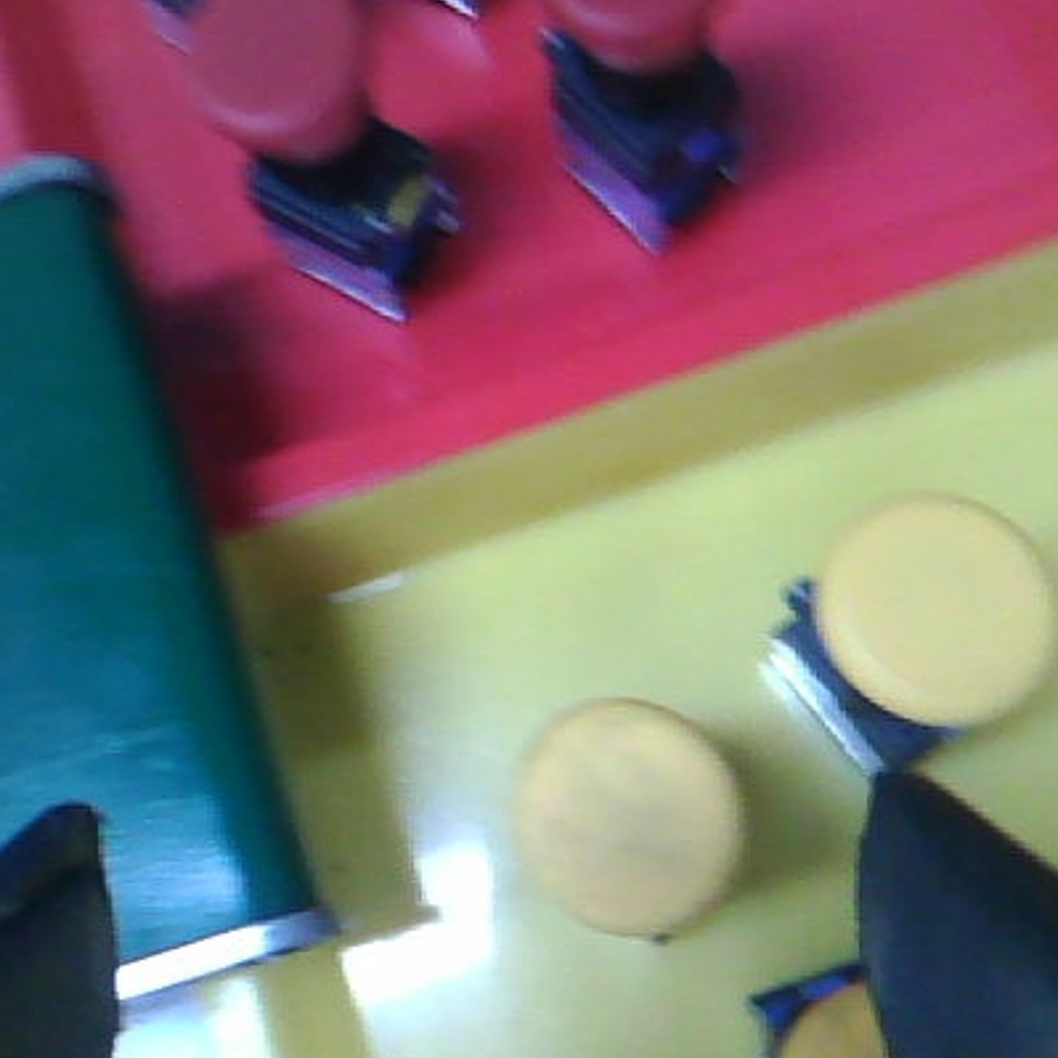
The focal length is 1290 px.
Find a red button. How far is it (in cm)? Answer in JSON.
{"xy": [277, 35], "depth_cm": 25.6}
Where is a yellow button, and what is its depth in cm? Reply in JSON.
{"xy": [937, 616], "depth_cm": 22.1}
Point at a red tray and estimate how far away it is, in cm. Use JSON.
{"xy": [966, 94], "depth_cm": 31.9}
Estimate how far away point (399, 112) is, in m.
0.339
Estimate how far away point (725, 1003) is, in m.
0.276
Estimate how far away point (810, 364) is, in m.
0.287
